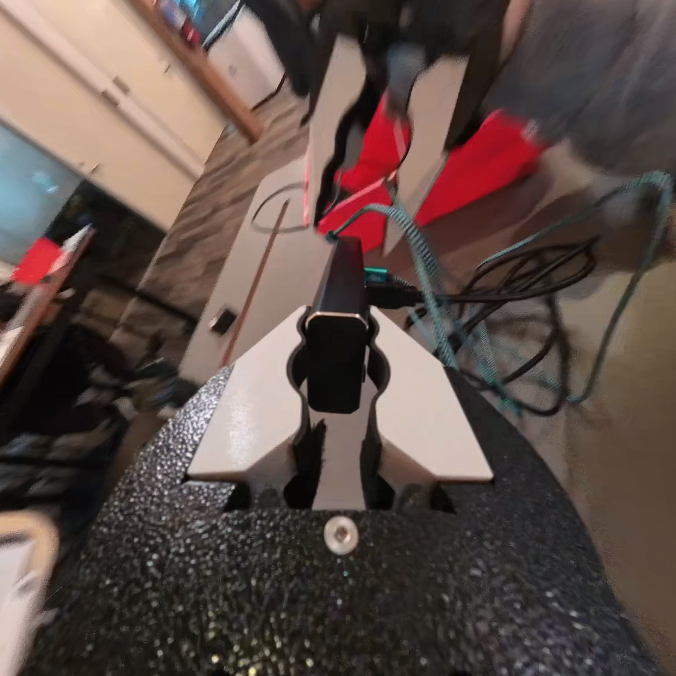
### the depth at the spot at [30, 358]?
124.1 centimeters, roughly.

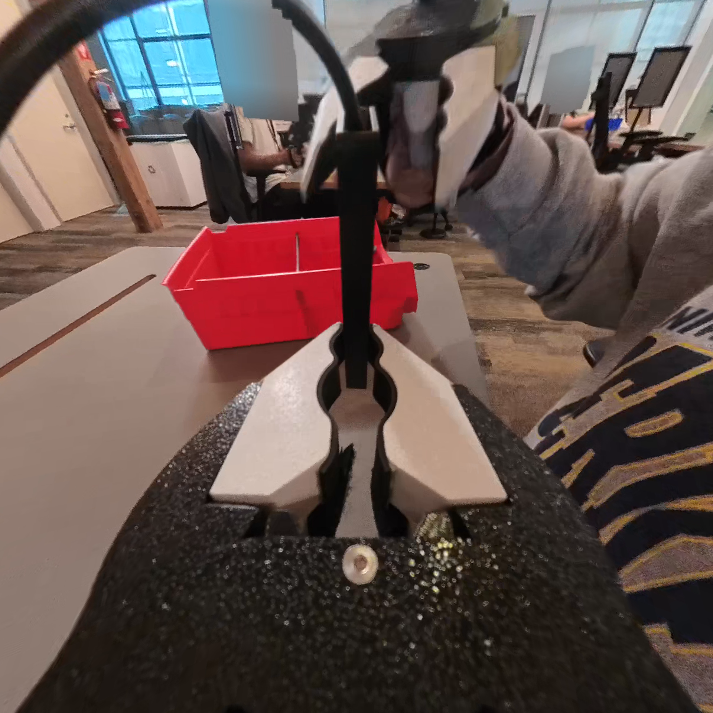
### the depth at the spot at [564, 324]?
166.3 centimeters, roughly.

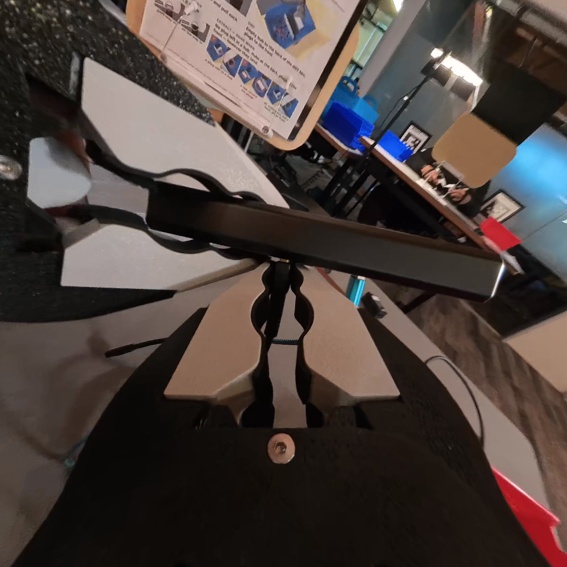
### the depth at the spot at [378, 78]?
319.8 centimeters, roughly.

